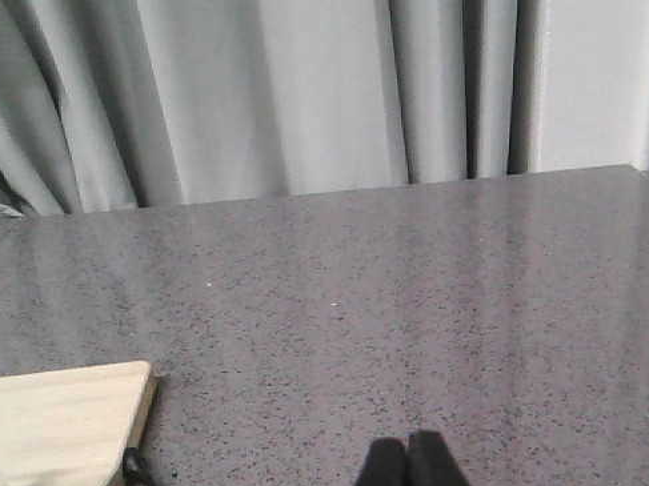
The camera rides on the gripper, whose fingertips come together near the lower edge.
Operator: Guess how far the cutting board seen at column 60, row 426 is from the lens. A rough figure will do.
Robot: The camera is separated from the cutting board by 384 mm.
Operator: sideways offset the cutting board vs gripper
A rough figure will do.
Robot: Lining my fingers up with the cutting board takes a sideways move of 201 mm left.
